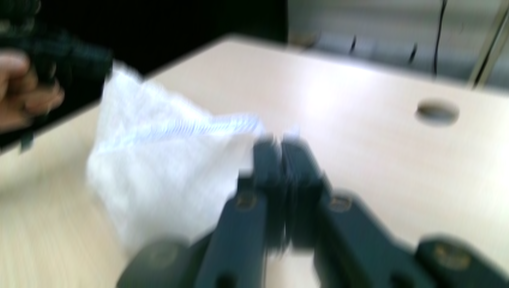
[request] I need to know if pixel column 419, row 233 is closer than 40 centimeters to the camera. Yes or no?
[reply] Yes.
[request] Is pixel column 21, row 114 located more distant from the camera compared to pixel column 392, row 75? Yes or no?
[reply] No.
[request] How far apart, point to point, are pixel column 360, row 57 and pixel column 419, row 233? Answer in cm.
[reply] Approx. 182.2 centimeters.
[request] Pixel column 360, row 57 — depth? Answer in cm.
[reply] Approx. 181.6 centimeters.
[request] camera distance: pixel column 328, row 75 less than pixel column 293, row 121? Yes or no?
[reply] No.
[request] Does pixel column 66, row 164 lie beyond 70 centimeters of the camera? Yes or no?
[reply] No.
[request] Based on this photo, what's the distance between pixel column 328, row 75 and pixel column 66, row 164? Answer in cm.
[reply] Approx. 47.3 centimeters.
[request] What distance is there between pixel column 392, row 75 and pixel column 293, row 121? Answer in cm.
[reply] Approx. 20.0 centimeters.
